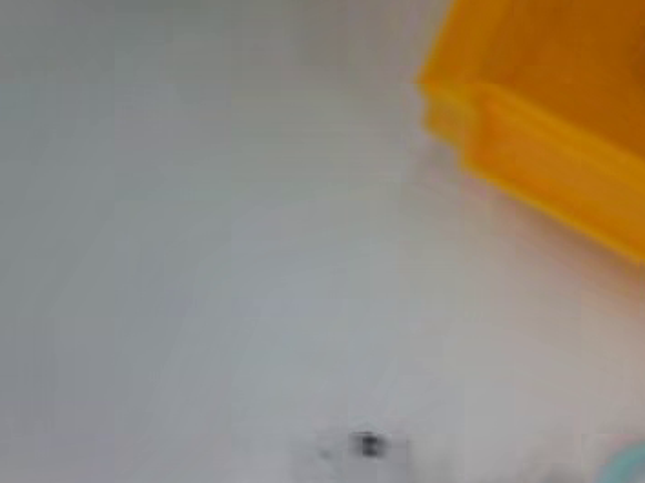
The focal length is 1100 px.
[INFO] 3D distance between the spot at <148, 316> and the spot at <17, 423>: 0.045 m
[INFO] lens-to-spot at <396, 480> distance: 0.291 m
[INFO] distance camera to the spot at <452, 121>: 0.271 m
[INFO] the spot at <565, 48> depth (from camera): 0.331 m
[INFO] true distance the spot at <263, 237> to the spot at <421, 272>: 0.045 m
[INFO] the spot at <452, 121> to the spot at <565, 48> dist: 0.078 m
